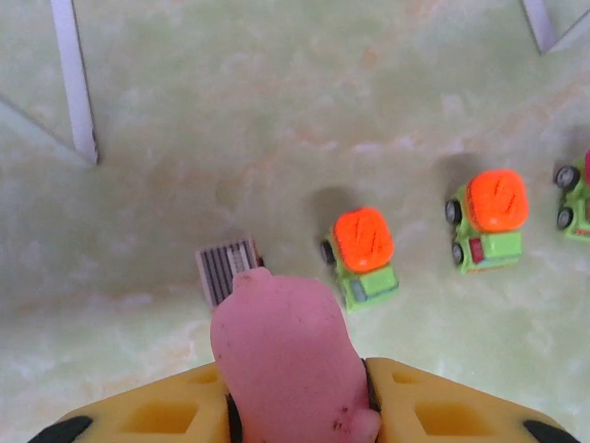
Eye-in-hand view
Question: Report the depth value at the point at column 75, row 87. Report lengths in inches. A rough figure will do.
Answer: Looks like 9 in.

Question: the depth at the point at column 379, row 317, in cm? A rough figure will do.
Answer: It's 22 cm away.

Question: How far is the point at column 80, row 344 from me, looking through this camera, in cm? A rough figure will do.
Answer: I'd estimate 21 cm.

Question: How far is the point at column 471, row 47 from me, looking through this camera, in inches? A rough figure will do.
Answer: The depth is 10 in.

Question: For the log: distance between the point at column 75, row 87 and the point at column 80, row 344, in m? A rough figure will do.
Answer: Close to 0.15 m.

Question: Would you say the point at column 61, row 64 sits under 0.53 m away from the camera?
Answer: yes

